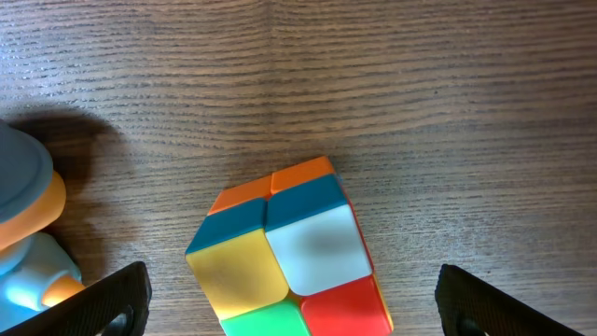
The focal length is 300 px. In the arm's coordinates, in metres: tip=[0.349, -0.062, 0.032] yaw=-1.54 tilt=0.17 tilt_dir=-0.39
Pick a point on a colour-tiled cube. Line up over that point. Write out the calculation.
Colour-tiled cube: pixel (278, 259)
Spot straight below the gripper: (295, 278)
Offset right in the picture ≈ -0.006 m
Offset up in the picture ≈ 0.009 m
Picture right, in the arm's axes = (cos(yaw), sin(yaw)) = (cos(-1.54), sin(-1.54)) = (0.031, -1.000)
Picture up, in the arm's axes = (-sin(yaw), cos(yaw)) = (1.000, 0.031)
Move = offset right × picture right + offset up × picture up = -0.006 × (0.031, -1.000) + 0.009 × (1.000, 0.031) = (0.009, 0.006) m
New position = tip + move = (0.349, -0.062) + (0.009, 0.006) = (0.358, -0.056) m
Length of the move = √(0.009² + 0.006²) = 0.011 m
Lined up before the move (within 0.02 m)? 0.011 < 0.02, so yes
